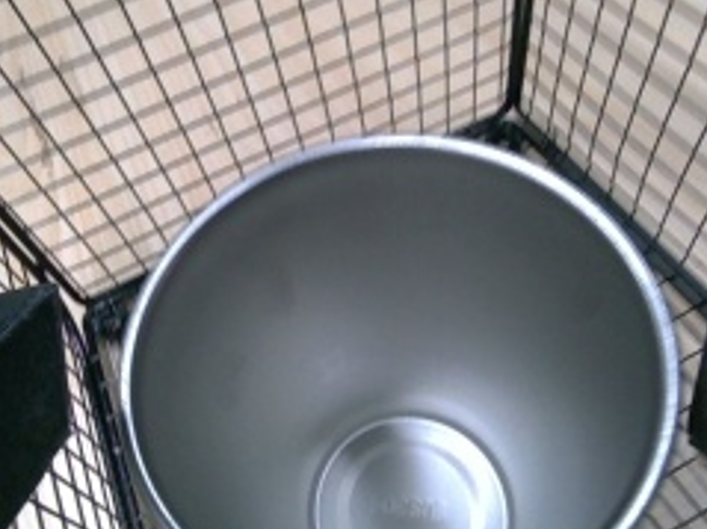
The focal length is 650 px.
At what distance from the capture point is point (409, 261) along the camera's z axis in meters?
0.142

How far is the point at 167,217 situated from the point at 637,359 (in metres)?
0.220

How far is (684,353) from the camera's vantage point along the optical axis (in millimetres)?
220

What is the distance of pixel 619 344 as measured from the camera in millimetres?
111

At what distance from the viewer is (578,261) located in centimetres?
11.8

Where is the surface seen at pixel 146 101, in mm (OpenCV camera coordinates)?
(-107, -84, 326)

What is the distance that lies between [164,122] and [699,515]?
27.2 centimetres

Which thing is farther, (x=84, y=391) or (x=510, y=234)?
(x=84, y=391)

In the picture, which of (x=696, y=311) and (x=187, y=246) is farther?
(x=696, y=311)

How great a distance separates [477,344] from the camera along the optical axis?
0.142 meters

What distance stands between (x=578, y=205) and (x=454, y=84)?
0.207 meters

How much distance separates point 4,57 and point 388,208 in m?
0.333

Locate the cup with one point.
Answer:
(397, 376)

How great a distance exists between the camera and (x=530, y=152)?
0.275 metres

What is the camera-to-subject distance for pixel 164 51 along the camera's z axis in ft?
1.148

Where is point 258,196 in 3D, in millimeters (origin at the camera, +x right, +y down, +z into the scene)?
(-19, -13, 125)

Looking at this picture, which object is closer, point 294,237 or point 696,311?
point 294,237

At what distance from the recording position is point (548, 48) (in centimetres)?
31.3
